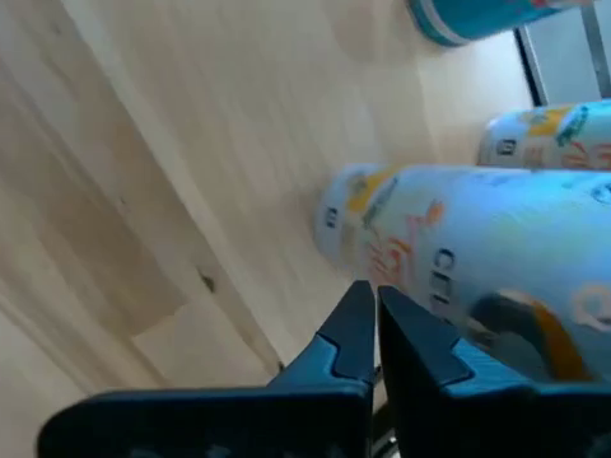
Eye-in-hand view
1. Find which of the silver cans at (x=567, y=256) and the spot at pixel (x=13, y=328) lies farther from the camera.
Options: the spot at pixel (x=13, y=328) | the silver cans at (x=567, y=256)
the spot at pixel (x=13, y=328)
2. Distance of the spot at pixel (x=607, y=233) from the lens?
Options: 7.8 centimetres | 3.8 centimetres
7.8 centimetres
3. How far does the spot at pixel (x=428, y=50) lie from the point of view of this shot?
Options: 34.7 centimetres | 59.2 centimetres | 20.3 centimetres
20.3 centimetres
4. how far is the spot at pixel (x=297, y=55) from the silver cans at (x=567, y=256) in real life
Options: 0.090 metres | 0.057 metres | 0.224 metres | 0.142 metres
0.142 metres
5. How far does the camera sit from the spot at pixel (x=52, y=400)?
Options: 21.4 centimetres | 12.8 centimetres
21.4 centimetres
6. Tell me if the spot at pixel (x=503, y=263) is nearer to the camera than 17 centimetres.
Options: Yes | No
Yes
